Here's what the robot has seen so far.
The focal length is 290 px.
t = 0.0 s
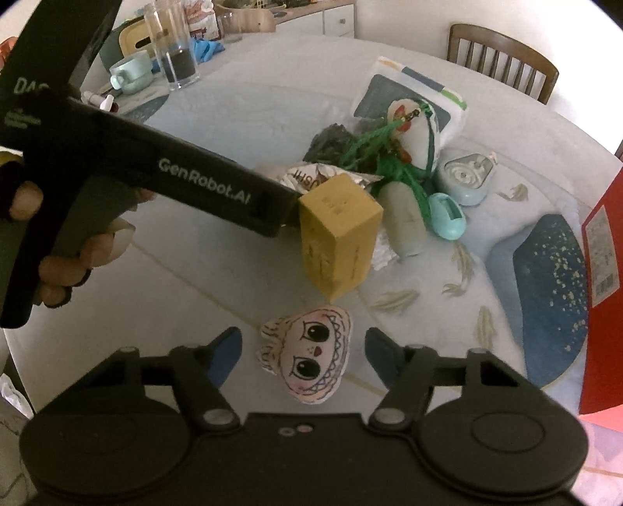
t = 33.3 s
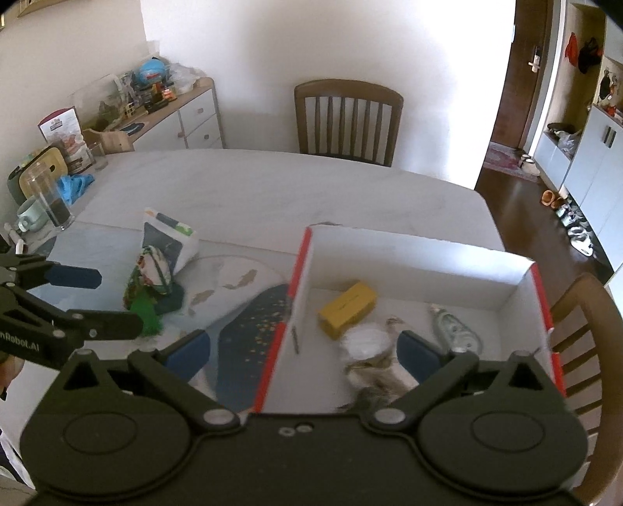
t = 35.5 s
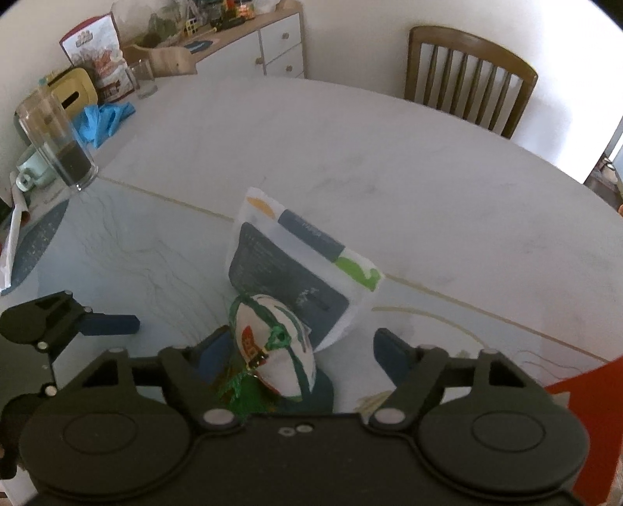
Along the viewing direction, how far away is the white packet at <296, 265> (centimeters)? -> About 18 cm.
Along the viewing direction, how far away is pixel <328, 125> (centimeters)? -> About 35 cm.
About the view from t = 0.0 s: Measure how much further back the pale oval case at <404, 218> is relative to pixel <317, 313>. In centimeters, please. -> About 5 cm.
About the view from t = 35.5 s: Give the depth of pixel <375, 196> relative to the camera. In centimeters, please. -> About 28 cm.
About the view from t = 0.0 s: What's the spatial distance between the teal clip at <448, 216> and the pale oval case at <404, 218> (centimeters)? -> About 4 cm.
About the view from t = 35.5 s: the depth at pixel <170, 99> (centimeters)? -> About 44 cm.
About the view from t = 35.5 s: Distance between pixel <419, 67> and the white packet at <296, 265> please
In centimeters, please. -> About 100 cm.
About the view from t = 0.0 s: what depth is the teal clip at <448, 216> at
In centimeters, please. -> About 19 cm.
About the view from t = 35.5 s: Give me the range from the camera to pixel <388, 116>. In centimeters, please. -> About 35 cm.
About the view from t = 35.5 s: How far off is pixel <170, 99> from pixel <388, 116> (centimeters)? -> About 40 cm.
